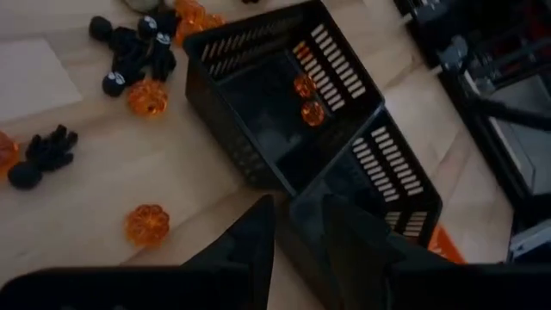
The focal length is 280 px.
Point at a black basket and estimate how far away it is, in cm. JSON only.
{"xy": [251, 54], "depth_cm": 23.2}
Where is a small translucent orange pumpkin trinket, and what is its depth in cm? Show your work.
Position in the image: (148, 226)
Edges: (147, 204), (147, 245)
Apparent size = 245 - 204 = 41 px
Physical size ≈ 2.3 cm
Depth = focal length × physical size / apparent size = 280 × 2.3 / 41 = 15.7 cm
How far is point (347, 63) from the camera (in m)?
0.26
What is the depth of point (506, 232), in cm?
47.2
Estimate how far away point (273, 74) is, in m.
0.26
